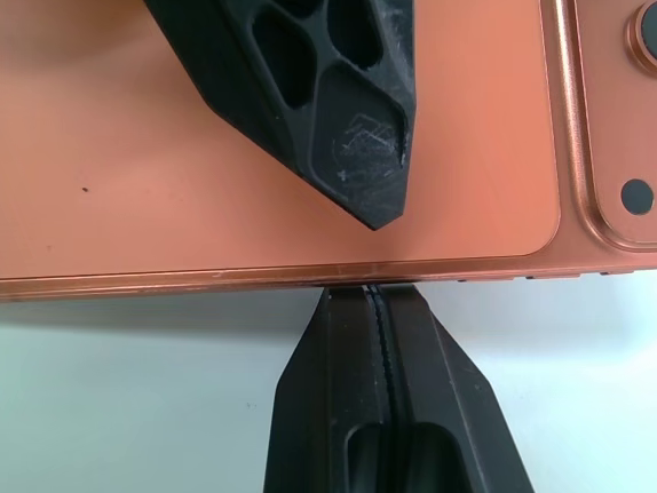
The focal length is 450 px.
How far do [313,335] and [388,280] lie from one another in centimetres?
2.2

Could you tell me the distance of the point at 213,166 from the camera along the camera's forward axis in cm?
8.6

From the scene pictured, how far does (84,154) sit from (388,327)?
0.07 meters

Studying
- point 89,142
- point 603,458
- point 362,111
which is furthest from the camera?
point 603,458

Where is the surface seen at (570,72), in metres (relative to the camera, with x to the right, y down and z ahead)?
(0.053, -0.038, 0.099)

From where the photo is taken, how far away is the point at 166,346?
107mm

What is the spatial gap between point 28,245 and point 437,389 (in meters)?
0.08

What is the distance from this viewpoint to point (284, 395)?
2.48 inches

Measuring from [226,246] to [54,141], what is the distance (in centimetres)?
4.0

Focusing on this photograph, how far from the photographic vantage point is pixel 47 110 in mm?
87

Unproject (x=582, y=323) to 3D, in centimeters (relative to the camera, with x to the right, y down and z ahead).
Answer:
(7.6, 2.3, 13.4)

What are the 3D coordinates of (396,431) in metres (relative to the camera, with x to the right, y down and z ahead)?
(0.009, 0.025, 0.060)

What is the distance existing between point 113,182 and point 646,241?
0.364ft

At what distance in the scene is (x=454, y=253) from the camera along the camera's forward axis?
3.58 inches

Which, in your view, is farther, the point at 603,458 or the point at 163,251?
the point at 603,458

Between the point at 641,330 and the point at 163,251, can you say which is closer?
the point at 163,251

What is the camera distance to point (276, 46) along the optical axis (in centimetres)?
5.5

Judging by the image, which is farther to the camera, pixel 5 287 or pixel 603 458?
pixel 603 458

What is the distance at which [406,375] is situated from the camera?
0.207 feet

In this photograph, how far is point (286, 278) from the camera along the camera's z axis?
0.277 feet

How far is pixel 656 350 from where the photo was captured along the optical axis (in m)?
0.14

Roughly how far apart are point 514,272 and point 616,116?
4.2cm

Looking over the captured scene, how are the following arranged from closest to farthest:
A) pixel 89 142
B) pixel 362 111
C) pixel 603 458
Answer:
pixel 362 111 < pixel 89 142 < pixel 603 458
